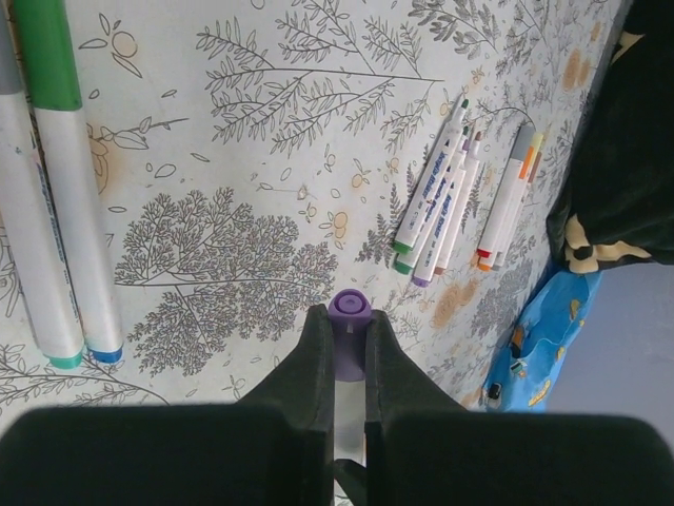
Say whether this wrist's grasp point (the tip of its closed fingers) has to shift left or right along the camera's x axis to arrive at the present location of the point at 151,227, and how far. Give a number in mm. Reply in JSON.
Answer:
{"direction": "left", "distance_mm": 77}

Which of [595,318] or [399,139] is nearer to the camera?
[399,139]

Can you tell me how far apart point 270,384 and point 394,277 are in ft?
0.812

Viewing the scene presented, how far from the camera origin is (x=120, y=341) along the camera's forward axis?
0.571 feet

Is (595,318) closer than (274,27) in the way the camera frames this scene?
No

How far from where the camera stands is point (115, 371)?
18.8 centimetres

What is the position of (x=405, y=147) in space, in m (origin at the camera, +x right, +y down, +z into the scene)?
(0.043, -0.066, 0.280)

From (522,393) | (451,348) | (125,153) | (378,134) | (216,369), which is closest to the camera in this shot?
(125,153)

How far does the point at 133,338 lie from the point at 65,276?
0.046 metres

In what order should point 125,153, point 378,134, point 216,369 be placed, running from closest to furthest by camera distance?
point 125,153 → point 216,369 → point 378,134

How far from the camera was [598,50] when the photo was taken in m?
0.471

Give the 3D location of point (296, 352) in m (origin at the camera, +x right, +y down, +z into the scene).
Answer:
(-0.009, 0.022, 0.103)

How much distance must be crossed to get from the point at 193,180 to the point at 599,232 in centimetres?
52.1

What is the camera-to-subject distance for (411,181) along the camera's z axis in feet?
0.975

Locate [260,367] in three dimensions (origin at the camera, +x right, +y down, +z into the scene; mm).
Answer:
(-42, 64, 253)

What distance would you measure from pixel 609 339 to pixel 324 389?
772 millimetres

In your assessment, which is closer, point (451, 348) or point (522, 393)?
point (451, 348)

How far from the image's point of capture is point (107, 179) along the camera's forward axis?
0.160 m

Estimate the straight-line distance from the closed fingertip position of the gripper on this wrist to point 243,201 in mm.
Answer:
86

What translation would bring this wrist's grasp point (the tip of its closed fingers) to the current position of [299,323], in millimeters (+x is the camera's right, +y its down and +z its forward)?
(-27, 20, 116)

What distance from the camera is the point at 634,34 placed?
488mm

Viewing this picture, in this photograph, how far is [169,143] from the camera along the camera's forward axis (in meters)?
0.171

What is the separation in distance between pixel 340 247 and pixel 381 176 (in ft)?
0.162

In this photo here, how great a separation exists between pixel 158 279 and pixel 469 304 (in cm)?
34.1

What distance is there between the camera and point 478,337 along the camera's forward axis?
1.694 ft

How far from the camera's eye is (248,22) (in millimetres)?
176

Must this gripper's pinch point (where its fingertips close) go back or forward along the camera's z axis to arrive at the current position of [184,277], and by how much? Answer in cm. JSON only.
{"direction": "forward", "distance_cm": 4.8}
